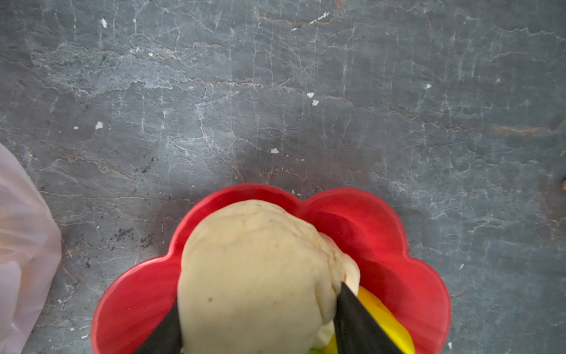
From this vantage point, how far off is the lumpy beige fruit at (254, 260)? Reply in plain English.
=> It's about 0.072 metres away.
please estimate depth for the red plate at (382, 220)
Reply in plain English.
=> Estimated at 0.138 metres.
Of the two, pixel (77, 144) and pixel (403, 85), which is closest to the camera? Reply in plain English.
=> Pixel (77, 144) is closer to the camera.
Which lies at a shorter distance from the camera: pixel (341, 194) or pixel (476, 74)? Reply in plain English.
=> I'd say pixel (341, 194).
